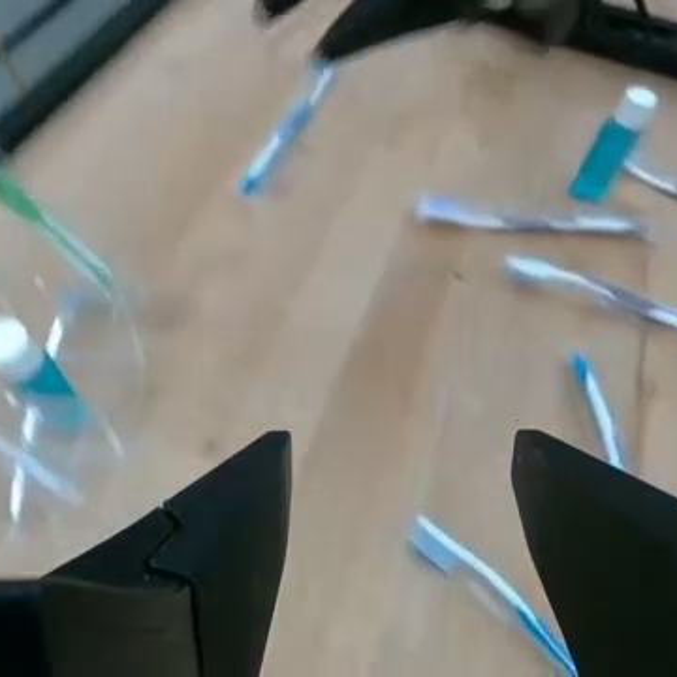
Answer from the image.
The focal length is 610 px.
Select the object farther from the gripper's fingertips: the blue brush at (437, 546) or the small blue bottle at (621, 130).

the small blue bottle

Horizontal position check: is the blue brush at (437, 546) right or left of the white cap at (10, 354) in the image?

right

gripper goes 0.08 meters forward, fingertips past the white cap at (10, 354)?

nope

